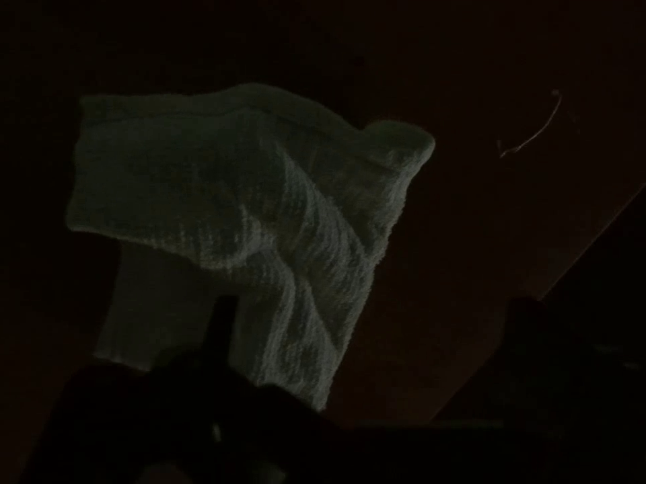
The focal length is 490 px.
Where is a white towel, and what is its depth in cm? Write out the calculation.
Position in the image: (243, 190)
Edge pixels: (71, 197), (375, 266)
Apparent size = sqrt((375 - 71)^2 + (266 - 197)^2) = 312 px
Actual size ≈ 17.7 cm
Depth = focal length * actual size / apparent size = 490 * 17.7 / 312 = 27.8 cm
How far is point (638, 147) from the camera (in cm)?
34.0
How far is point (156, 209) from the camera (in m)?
0.25
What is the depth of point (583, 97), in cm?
31.6
